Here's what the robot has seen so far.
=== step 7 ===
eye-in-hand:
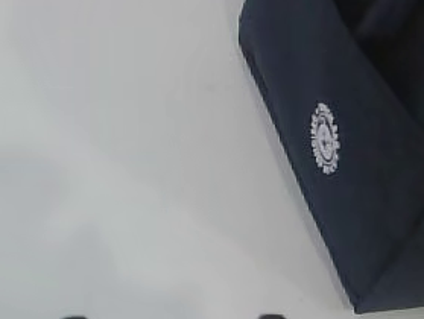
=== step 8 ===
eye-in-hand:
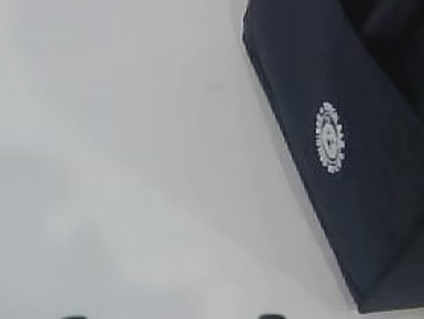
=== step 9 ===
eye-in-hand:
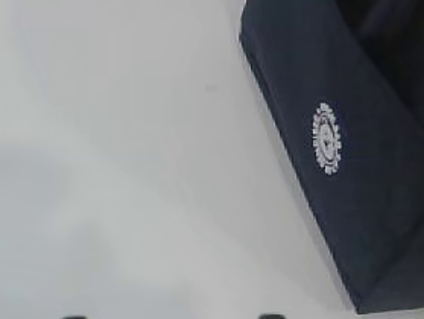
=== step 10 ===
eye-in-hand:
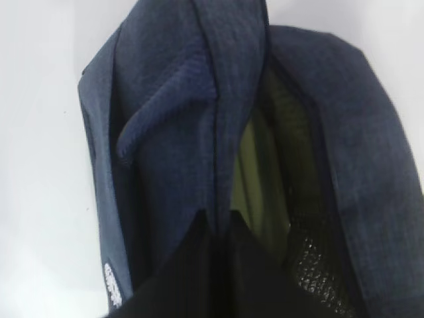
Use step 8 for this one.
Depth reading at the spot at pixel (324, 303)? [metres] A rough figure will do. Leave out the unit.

0.35

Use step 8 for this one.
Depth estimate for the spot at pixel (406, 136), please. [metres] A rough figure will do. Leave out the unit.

0.28

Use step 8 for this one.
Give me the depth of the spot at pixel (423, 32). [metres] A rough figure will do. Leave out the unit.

0.27

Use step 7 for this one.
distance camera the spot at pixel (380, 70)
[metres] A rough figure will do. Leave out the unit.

0.29

